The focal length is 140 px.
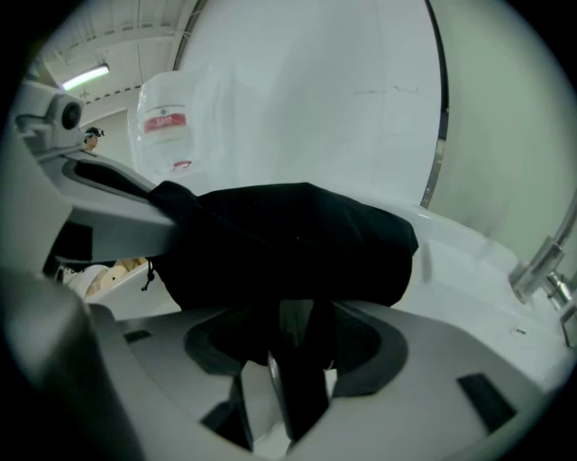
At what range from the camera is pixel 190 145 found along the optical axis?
1.666 feet

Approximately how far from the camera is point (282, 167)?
1.221 ft

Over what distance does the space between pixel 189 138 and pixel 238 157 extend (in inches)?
11.41

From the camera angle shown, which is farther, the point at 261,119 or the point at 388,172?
the point at 261,119

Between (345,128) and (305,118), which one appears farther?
(305,118)

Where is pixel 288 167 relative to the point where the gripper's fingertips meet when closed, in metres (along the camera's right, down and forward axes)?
(0.000, -0.222, 0.248)

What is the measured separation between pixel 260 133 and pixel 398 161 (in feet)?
1.30

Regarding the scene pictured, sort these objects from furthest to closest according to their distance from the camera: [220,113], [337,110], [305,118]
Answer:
[220,113]
[305,118]
[337,110]

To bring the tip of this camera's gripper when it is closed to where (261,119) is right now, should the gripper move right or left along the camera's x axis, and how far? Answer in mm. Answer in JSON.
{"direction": "left", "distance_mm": 89}

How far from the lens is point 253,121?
1.248 ft

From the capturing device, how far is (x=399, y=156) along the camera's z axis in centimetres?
17.5

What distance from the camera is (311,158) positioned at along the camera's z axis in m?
0.30

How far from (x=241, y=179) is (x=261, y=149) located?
0.688 ft

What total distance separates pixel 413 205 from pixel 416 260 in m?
0.10

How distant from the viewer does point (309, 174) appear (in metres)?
0.32

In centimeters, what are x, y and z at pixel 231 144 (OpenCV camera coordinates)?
(-27.0, -37.8, 52.8)

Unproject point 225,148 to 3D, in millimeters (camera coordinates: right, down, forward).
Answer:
(-320, -393, 573)

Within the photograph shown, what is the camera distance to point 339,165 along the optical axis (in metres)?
0.26

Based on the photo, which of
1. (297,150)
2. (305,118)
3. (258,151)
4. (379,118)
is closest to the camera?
(379,118)

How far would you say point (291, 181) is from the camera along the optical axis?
0.37 m

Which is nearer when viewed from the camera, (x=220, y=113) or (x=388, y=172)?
(x=388, y=172)

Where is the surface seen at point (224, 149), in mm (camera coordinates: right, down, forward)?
(-339, -395, 590)

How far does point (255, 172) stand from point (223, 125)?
35.4 cm

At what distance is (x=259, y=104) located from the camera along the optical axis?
1.102 ft

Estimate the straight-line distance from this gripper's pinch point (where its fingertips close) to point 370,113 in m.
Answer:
0.30

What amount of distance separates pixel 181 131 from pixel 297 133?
0.57 meters
